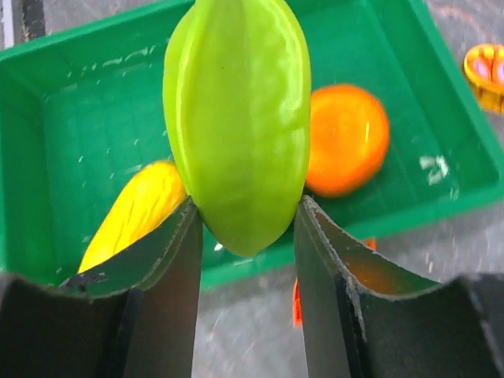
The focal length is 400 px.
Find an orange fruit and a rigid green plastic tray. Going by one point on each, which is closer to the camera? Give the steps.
Orange fruit: pixel (349, 123), depth ≈ 28.9 cm
Rigid green plastic tray: pixel (77, 124), depth ≈ 38.6 cm
Comparison: 28.9 < 38.6
Closer: orange fruit
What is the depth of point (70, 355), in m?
0.044
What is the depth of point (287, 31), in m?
0.128
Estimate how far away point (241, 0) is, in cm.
12.6
